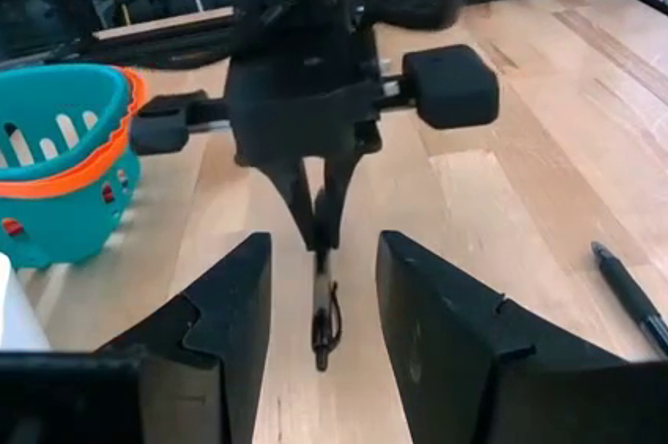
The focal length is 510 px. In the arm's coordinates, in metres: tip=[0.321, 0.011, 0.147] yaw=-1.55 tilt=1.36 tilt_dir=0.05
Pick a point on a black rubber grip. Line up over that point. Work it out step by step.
Black rubber grip: pixel (630, 295)
Spot straight below the gripper: below the picture
Gap right in the picture ≈ 0.145 m
Gap up in the picture ≈ 0.102 m
Picture right, in the arm's axes = (cos(yaw), sin(yaw)) = (cos(-1.55), sin(-1.55)) = (0.021, -1.000)
Picture up, in the arm's axes = (-sin(yaw), cos(yaw)) = (1.000, 0.021)
Move = gap right × picture right + gap up × picture up = 0.145 × (0.021, -1.000) + 0.102 × (1.000, 0.021) = (0.105, -0.143) m
Goal = tip + move = (0.321, 0.011) + (0.105, -0.143) = (0.426, -0.132) m
Length of the move = √(0.105² + (-0.143)²) = 0.177 m
Already lined up (within 0.02 m)? 0.177 ≥ 0.02, so no
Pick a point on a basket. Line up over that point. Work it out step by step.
Basket: pixel (49, 167)
Spot straight below the gripper: below the picture
Gap right in the picture ≈ -0.161 m
Gap up in the picture ≈ 0.175 m
Picture right, in the arm's axes = (cos(yaw), sin(yaw)) = (cos(-1.55), sin(-1.55)) = (0.021, -1.000)
Picture up, in the arm's axes = (-sin(yaw), cos(yaw)) = (1.000, 0.021)
Move = gap right × picture right + gap up × picture up = -0.161 × (0.021, -1.000) + 0.175 × (1.000, 0.021) = (0.172, 0.165) m
Goal = tip + move = (0.321, 0.011) + (0.172, 0.165) = (0.493, 0.176) m
Length of the move = √(0.172² + 0.165²) = 0.238 m
Already lined up (within 0.02 m)? 0.238 ≥ 0.02, so no
